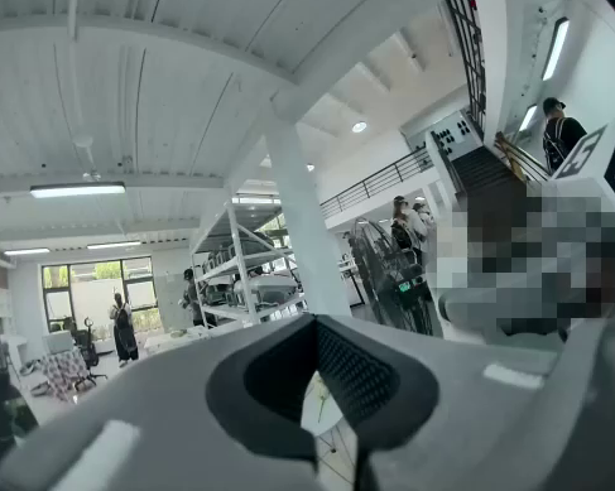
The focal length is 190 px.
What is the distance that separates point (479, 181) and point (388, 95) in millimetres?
4471

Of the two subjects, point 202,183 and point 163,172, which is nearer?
point 163,172

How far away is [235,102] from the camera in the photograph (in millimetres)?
1427

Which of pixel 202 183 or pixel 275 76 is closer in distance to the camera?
pixel 275 76

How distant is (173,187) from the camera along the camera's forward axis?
2.174 meters

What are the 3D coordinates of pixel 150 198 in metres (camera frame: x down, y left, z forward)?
(-0.693, 2.583, 2.566)

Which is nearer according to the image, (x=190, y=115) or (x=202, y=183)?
(x=190, y=115)

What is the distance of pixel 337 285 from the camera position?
147.4 centimetres

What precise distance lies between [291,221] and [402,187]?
18.864 ft

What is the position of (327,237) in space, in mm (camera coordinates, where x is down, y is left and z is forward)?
(-59, -163, 1526)

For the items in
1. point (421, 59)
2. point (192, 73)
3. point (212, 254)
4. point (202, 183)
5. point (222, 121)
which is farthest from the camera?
point (421, 59)

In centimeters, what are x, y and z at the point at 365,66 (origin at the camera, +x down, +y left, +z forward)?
(-527.1, -173.3, 404.1)

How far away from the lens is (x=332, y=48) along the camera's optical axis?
922mm

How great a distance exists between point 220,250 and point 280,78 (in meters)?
1.591

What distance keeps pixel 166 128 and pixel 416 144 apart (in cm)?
811.8

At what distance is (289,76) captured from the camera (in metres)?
1.192

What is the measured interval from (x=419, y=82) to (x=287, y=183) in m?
7.377

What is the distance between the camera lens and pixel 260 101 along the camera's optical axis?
1.499m

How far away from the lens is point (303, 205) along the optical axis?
57.01 inches

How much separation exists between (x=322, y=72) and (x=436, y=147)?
91.58 inches

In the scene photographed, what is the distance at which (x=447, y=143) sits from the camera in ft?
18.374

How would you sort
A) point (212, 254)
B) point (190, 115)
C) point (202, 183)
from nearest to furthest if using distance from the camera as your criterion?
point (190, 115) → point (212, 254) → point (202, 183)

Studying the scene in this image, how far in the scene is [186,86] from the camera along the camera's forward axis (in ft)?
3.527
